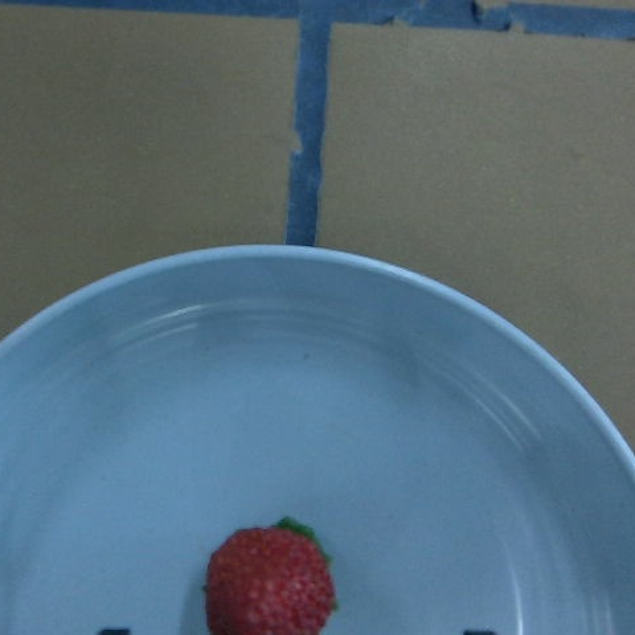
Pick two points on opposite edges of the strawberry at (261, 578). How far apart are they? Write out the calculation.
Real span ≈ 3.3 cm
Opposite edges: (207, 578), (331, 578)
Span in pixels = 331 - 207 = 124 px
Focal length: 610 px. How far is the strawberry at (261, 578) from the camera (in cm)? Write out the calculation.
Depth = focal length * real span / span in pixels = 610 * 3.3 / 124 = 16.2 cm
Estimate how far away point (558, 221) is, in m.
0.176
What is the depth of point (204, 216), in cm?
17.9
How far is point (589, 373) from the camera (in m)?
0.171
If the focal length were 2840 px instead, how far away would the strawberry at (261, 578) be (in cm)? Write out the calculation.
Depth = focal length * real span / span in pixels = 2840 * 3.3 / 124 = 75.6 cm
